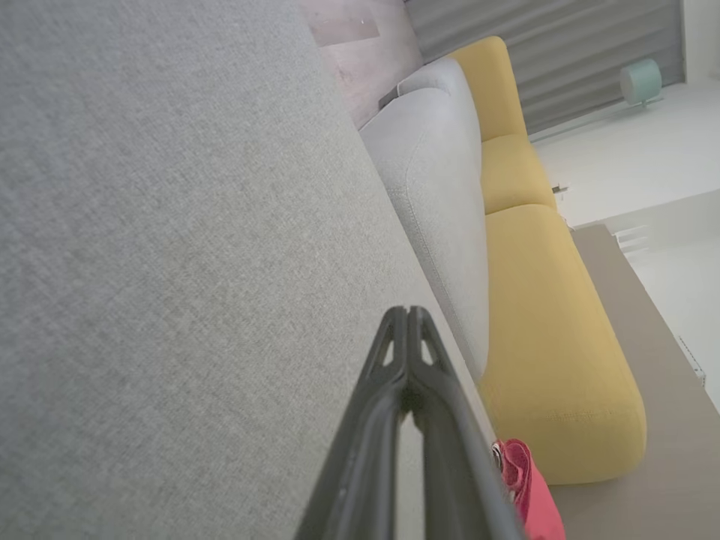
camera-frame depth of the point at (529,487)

~0.46 m

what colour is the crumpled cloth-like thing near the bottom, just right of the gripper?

pinkish red

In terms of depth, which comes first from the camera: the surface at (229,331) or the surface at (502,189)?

the surface at (229,331)

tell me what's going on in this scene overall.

the view is tilted, looking across a big light grey fabric surface with the gripper's fingers closed together in front. past it there's a sofa with grey and yellow cushions, plus a bit of red fabric near the bottom. the background has a pale floor, a white wall and what look like grey curtains.

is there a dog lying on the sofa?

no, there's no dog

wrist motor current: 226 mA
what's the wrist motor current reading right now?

the wrist motor current is 226 mA.

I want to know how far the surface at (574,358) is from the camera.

~0.85 m

